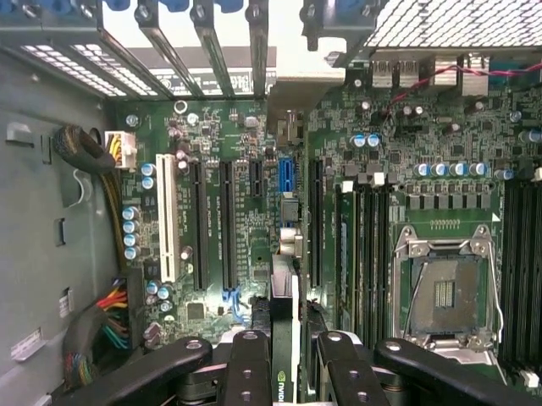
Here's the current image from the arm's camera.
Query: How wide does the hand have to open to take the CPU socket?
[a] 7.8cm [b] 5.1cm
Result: [a]
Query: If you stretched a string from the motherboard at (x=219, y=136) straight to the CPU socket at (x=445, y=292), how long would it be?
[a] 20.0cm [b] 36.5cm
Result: [a]
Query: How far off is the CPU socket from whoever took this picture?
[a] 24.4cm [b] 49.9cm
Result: [a]
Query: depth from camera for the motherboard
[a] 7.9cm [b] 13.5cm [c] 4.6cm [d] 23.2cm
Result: [d]
